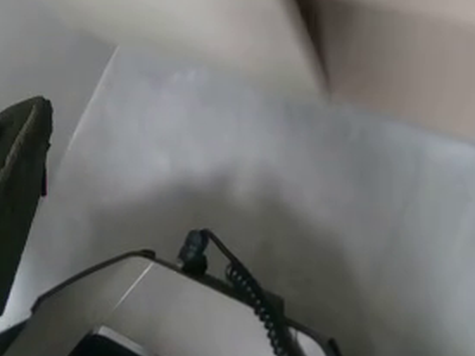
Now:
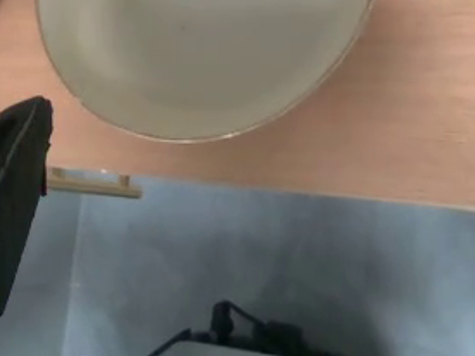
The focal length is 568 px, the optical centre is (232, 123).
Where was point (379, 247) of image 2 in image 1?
[402, 233]
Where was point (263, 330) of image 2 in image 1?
[240, 274]
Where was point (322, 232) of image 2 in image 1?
[340, 198]
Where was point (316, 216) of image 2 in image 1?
[339, 180]
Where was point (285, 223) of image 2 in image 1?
[301, 178]
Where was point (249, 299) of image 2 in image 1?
[234, 252]
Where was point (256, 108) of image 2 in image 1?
out of view
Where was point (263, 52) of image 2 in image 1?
out of view
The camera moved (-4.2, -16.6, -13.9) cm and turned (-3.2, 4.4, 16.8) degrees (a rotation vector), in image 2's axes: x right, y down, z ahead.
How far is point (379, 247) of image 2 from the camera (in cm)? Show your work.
Same point in image 1: (402, 233)
Lens distortion: small
Without the rotation = (402, 233) rotated by (3.2, -4.4, -16.8) degrees = (374, 153)
Disparity in y = 153 - 247 = -94 px
Pixels from centre = 153 - 123 = 30 px
Depth = (focal length · move down - pixels from centre · move ahead) / disparity = (568 · (-16.6) - 30 · (-13.9)) / (-94) = (-9428.8 - (-417)) / (-94) = -9011.8 / (-94) = 95.9 cm
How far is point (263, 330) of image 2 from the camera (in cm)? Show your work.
Same point in image 1: (240, 274)
Lens distortion: small
Without the rotation = (240, 274) rotated by (3.2, -4.4, -16.8) degrees = (235, 238)
Disparity in y = 238 - 330 = -92 px
Pixels from centre = 238 - 123 = 115 px
Depth = (focal length · move down - pixels from centre · move ahead) / disparity = (568 · (-16.6) - 115 · (-13.9)) / (-92) = (-9428.8 - (-1598.5)) / (-92) = -7830.3 / (-92) = 85.1 cm
